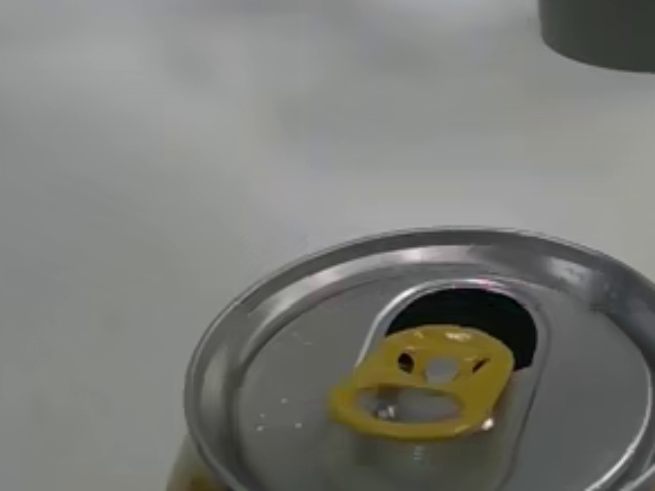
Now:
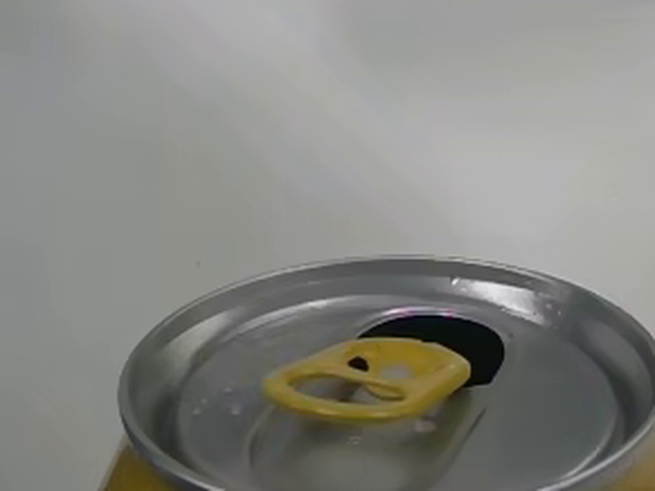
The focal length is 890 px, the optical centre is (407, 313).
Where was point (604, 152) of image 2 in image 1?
[557, 216]
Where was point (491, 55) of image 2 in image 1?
[432, 141]
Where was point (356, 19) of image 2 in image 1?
[292, 113]
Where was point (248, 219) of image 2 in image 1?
[173, 272]
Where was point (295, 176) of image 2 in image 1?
[227, 235]
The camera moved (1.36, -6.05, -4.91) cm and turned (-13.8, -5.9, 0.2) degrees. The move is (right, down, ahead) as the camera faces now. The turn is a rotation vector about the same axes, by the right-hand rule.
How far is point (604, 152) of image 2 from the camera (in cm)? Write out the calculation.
Match in image 1: (557, 216)
Lens distortion: small
Corrected for the turn = (557, 216) rotated by (13.8, 5.9, -0.2) degrees = (665, -17)
Shift in y = -17 − 152 = -169 px
Pixels from centre = -17 − 313 = -330 px
Depth = (focal length × move down − pixels from centre × move ahead) / shift = (890 × (-6.05) − (-330) × (-4.91)) / (-169) = (-5384.5 − 1620.3) / (-169) = -7004.8 / (-169) = 41.4 cm
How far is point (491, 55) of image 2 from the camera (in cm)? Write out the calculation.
Match in image 1: (432, 141)
Lens distortion: small
Corrected for the turn = (432, 141) rotated by (13.8, 5.9, -0.2) degrees = (530, -100)
Shift in y = -100 − 55 = -155 px
Pixels from centre = -100 − 313 = -413 px
Depth = (focal length × move down − pixels from centre × move ahead) / shift = (890 × (-6.05) − (-413) × (-4.91)) / (-155) = (-5384.5 − 2027.83) / (-155) = -7412.33 / (-155) = 47.8 cm
